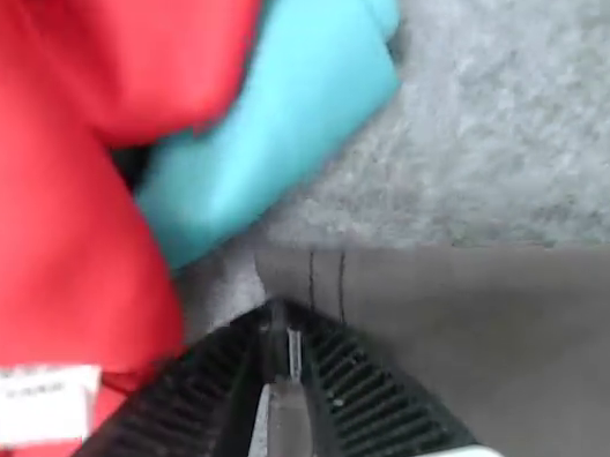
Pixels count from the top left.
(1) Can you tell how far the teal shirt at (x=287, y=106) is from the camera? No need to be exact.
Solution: 9 centimetres from the camera.
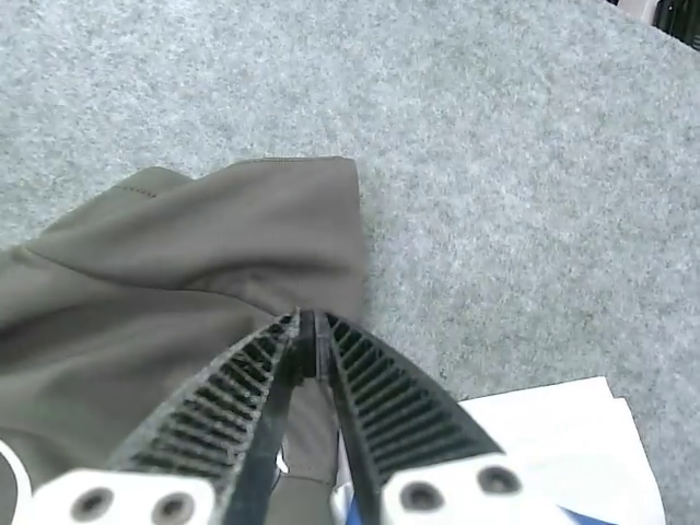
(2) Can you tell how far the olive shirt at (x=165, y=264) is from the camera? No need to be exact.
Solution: 19 centimetres from the camera.
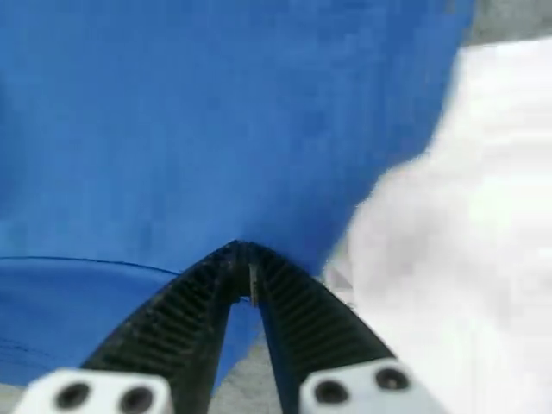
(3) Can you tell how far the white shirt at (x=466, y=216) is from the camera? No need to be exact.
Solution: 13 centimetres from the camera.
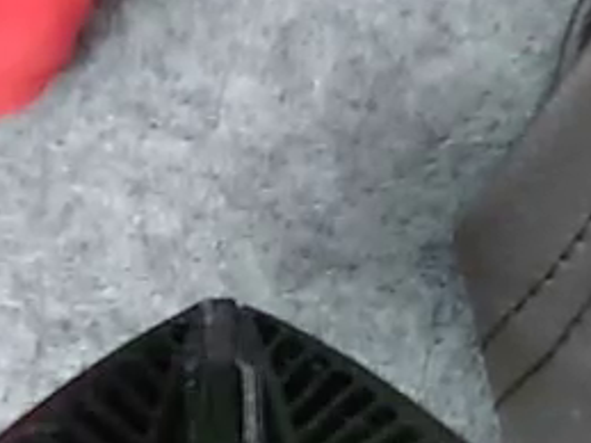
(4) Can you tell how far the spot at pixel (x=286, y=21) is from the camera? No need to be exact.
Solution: 12 centimetres from the camera.
